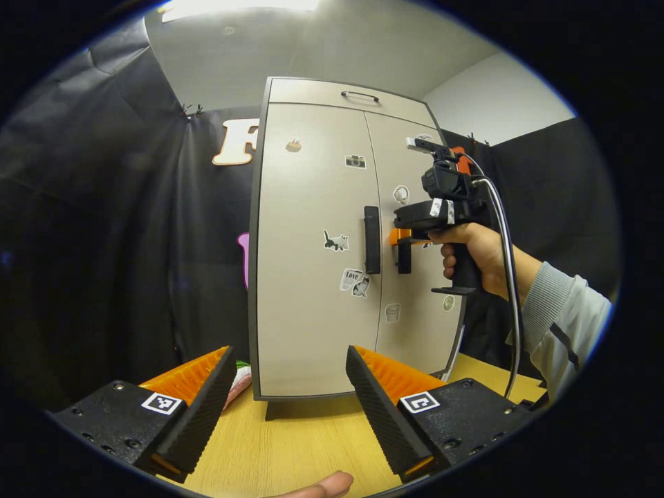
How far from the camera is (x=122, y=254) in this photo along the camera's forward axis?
0.406 meters

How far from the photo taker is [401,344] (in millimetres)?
455

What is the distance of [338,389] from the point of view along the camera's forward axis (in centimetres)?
41.4

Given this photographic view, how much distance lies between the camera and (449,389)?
71mm

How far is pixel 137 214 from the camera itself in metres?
0.476

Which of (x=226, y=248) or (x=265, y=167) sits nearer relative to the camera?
(x=265, y=167)

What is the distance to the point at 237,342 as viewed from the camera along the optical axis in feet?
2.463

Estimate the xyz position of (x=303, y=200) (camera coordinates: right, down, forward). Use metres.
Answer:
(-0.053, -0.106, 0.411)

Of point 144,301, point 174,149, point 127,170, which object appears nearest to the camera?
point 127,170

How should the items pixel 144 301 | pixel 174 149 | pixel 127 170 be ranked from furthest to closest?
pixel 174 149 → pixel 144 301 → pixel 127 170

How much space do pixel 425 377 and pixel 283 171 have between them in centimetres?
42.7

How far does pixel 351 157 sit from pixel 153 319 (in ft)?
2.737

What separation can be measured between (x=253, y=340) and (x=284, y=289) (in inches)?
5.22

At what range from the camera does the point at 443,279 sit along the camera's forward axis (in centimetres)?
48.8

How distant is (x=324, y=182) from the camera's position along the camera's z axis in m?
0.425

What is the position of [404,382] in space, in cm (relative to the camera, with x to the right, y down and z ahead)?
(4.3, 7.9, 9.4)

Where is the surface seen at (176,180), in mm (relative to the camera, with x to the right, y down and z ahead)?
(-614, -326, 696)

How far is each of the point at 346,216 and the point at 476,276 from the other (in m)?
0.270

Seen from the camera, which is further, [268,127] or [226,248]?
[226,248]

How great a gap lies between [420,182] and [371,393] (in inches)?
20.14

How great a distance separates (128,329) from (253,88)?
1.315 meters

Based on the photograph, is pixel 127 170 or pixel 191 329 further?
pixel 191 329

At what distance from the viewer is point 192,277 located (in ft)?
2.318
